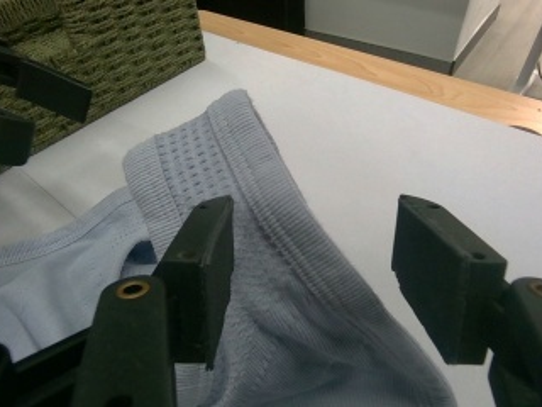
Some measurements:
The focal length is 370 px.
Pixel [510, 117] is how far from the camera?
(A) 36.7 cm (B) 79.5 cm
(A)
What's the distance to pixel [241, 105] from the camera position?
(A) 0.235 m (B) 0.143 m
(B)
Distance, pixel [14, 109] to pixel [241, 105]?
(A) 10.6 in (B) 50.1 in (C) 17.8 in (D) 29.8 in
(A)
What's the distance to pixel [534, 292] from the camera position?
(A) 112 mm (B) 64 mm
(B)
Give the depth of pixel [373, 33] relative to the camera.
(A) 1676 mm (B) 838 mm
(A)
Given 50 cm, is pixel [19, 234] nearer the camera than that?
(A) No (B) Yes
(B)
